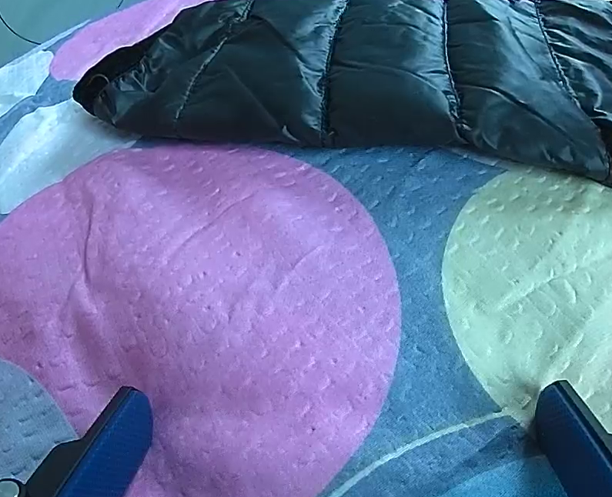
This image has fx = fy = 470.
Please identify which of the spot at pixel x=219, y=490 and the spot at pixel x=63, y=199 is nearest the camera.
It looks like the spot at pixel x=219, y=490 is nearer.
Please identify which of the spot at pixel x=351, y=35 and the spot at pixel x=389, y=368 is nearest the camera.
It looks like the spot at pixel x=389, y=368 is nearer.
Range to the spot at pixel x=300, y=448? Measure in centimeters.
It's about 9.6 centimeters away.
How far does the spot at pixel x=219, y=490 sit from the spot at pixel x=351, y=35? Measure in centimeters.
They're about 16.8 centimeters apart.
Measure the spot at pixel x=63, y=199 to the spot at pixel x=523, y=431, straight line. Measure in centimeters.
It's about 16.3 centimeters.
